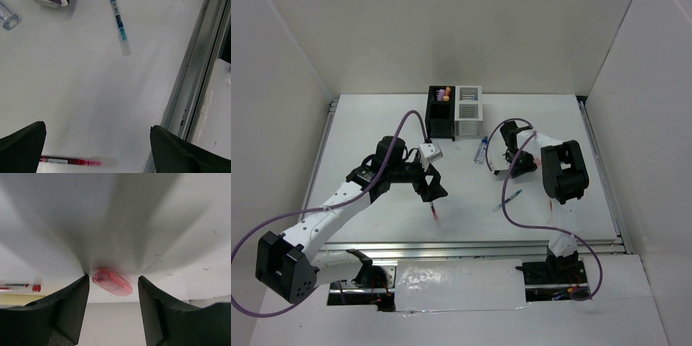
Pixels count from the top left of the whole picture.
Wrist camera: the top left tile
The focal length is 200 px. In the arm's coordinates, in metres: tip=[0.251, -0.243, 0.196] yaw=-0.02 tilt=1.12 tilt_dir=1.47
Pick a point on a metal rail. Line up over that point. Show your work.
Metal rail: pixel (194, 84)
Spot straight below the gripper: (83, 141)
Gap right in the picture ≈ 0.219 m
Gap up in the picture ≈ 0.113 m
Picture right, in the arm's axes = (cos(yaw), sin(yaw)) = (cos(-0.02), sin(-0.02)) = (1.000, -0.020)
Picture up, in the arm's axes = (-sin(yaw), cos(yaw)) = (0.020, 1.000)
Move = gap right × picture right + gap up × picture up = 0.219 × (1.000, -0.020) + 0.113 × (0.020, 1.000) = (0.221, 0.109) m
Goal = tip + move = (0.251, -0.243) + (0.221, 0.109) = (0.472, -0.134) m
Distance to move = √(0.221² + 0.109²) = 0.246 m
Lined up already (within 0.02 m)? 0.246 ≥ 0.02, so no
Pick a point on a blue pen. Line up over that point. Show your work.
Blue pen: pixel (119, 21)
Spot straight below the gripper: (83, 141)
Gap right in the picture ≈ 0.061 m
Gap up in the picture ≈ 0.226 m
Picture right, in the arm's axes = (cos(yaw), sin(yaw)) = (cos(-0.02), sin(-0.02)) = (1.000, -0.020)
Picture up, in the arm's axes = (-sin(yaw), cos(yaw)) = (0.020, 1.000)
Move = gap right × picture right + gap up × picture up = 0.061 × (1.000, -0.020) + 0.226 × (0.020, 1.000) = (0.066, 0.225) m
Goal = tip + move = (0.251, -0.243) + (0.066, 0.225) = (0.317, -0.018) m
Distance to move = √(0.066² + 0.225²) = 0.234 m
Lined up already (within 0.02 m)? 0.234 ≥ 0.02, so no
